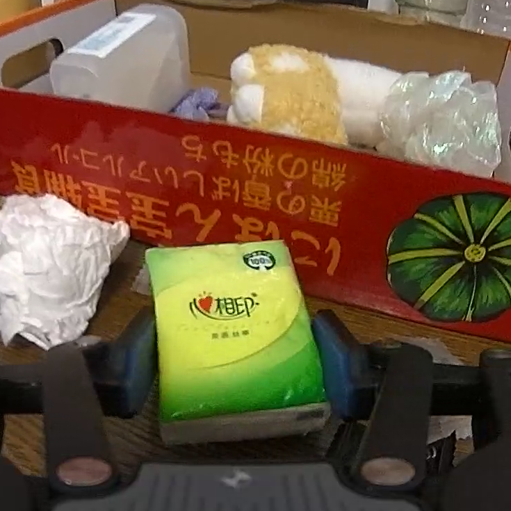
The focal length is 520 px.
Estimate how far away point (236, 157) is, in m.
0.18
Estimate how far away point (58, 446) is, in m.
0.06
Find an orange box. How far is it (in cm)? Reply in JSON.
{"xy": [436, 247], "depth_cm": 17.0}
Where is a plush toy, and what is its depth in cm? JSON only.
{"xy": [312, 106], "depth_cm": 23.4}
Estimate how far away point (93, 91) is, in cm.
26.4
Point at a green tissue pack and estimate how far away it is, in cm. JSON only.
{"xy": [238, 353], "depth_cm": 12.6}
